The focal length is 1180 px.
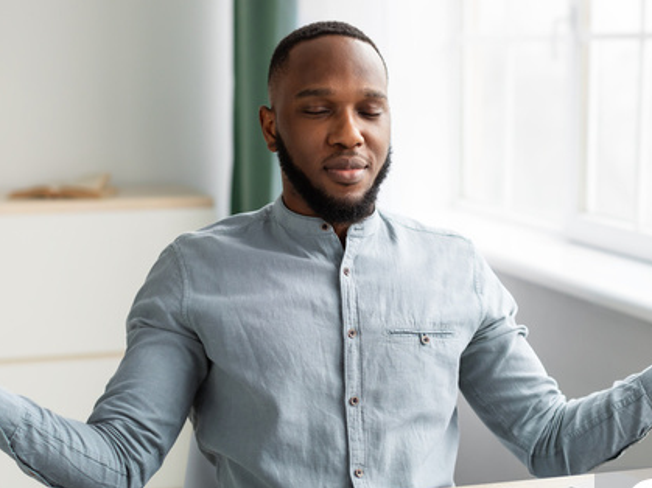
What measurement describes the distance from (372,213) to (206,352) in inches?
13.7

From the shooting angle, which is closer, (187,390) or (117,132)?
(187,390)

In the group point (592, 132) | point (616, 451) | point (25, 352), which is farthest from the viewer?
point (25, 352)

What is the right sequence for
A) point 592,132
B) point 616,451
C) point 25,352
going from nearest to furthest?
point 616,451 → point 592,132 → point 25,352

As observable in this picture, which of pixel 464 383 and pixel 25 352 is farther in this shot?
pixel 25 352

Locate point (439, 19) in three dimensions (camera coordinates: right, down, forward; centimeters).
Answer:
(36, -71, 378)

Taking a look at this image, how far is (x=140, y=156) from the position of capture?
13.4 feet

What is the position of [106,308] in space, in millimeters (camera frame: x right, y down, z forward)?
(-672, 198, 3638)

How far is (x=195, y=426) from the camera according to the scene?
72.8 inches

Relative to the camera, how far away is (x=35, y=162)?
3.98 metres

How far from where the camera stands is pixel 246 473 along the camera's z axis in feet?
5.78

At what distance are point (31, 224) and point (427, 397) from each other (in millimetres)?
2050

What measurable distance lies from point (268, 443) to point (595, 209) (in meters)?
1.60

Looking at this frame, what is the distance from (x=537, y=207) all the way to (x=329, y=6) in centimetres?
82

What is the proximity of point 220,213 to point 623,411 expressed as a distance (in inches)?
94.9

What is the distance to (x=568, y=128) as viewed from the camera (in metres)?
3.08

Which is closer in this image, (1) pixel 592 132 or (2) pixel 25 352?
(1) pixel 592 132

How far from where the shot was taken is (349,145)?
1796 millimetres

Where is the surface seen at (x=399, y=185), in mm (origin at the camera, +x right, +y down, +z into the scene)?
(212, -169, 3432)

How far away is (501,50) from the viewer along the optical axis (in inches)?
139

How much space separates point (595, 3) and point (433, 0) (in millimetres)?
861

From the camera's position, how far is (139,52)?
13.3 ft

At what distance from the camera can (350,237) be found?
73.2 inches
